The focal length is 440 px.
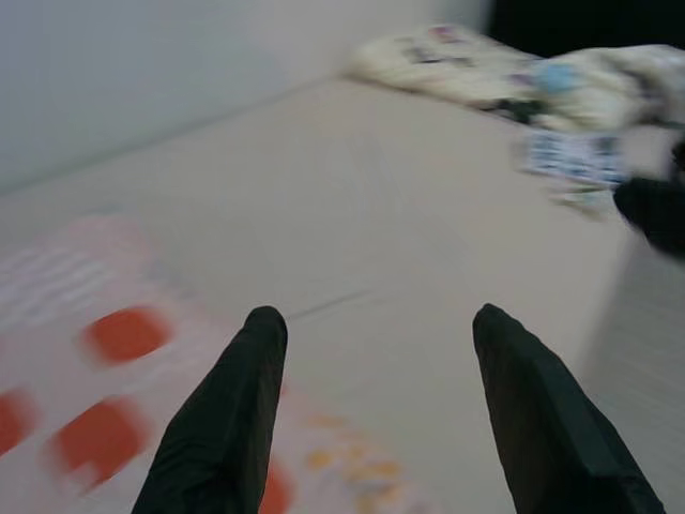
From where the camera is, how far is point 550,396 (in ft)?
0.235

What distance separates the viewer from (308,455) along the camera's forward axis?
12.14 inches

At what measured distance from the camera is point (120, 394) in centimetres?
31.2

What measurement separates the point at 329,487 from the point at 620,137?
39.28 inches

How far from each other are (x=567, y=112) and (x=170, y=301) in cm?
95.7

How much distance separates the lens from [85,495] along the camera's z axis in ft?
0.855

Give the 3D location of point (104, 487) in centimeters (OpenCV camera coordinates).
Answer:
(-14.7, 14.2, 26.4)

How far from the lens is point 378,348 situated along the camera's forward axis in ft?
1.722

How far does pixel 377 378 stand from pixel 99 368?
0.927ft

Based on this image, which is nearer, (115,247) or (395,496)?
(395,496)

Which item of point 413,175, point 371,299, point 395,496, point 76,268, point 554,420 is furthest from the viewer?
point 413,175

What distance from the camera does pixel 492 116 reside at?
3.430 ft

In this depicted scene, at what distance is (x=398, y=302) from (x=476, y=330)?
47.8 cm

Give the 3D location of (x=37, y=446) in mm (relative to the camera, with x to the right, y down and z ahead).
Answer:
(-198, 124, 280)

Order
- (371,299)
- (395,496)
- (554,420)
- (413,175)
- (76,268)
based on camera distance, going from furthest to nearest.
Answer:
(413,175)
(371,299)
(76,268)
(395,496)
(554,420)

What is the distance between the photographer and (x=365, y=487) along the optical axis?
0.306 metres

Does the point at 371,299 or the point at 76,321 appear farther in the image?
the point at 371,299

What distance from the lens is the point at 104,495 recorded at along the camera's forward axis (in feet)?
0.857

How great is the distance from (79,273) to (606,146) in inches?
38.62

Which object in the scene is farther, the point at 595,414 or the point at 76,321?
the point at 76,321

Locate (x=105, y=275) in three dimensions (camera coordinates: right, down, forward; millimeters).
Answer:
(-227, 20, 411)

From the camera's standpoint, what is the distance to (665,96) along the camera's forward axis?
1.036m

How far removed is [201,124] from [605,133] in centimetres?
86.5
